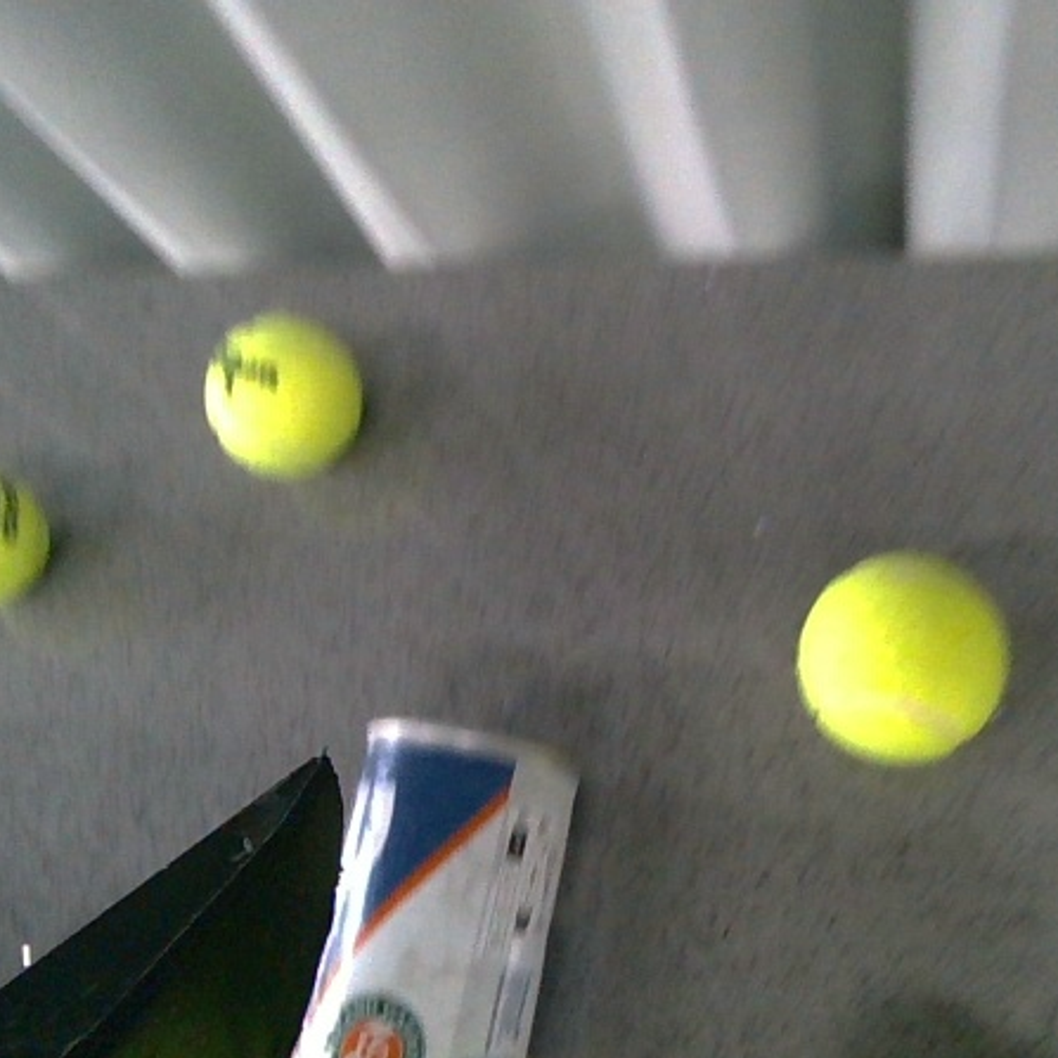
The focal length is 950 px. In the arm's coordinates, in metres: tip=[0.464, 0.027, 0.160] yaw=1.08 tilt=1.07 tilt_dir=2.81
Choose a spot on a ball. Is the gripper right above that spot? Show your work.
Ball: pixel (905, 652)
Going straight down, the gripper lands at: (865, 1015)
Offset right in the picture ~ 0.027 m
Offset up in the picture ~ 0.096 m
Picture right, in the arm's axes = (cos(yaw), sin(yaw)) = (cos(1.08), sin(1.08)) = (0.471, 0.882)
Picture up, in the arm's axes = (-sin(yaw), cos(yaw)) = (-0.882, 0.471)
Move = offset right * picture right + offset up * picture up = 0.027 * (0.471, 0.882) + 0.096 * (-0.882, 0.471) = (-0.072, 0.069) m
Target = tip + move = (0.464, 0.027) + (-0.072, 0.069) = (0.392, 0.096) m
Length of the move = sqrt((-0.072)**2 + 0.069**2) = 0.100 m
Lined up (within 0.02 m)? 0.100 >= 0.02, so no
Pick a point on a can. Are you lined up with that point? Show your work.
Can: pixel (427, 988)
Going straight down, the gripper lands at: (865, 1015)
Offset right in the picture ~ -0.122 m
Offset up in the picture ~ 0.003 m
Picture right, in the arm's axes = (cos(yaw), sin(yaw)) = (cos(1.08), sin(1.08)) = (0.471, 0.882)
Picture up, in the arm's axes = (-sin(yaw), cos(yaw)) = (-0.882, 0.471)
Move = offset right * picture right + offset up * picture up = -0.122 * (0.471, 0.882) + 0.003 * (-0.882, 0.471) = (-0.060, -0.106) m
Target = tip + move = (0.464, 0.027) + (-0.060, -0.106) = (0.404, -0.079) m
Length of the move = sqrt((-0.060)**2 + (-0.106)**2) = 0.122 m
Lined up (within 0.02 m)? 0.122 >= 0.02, so no
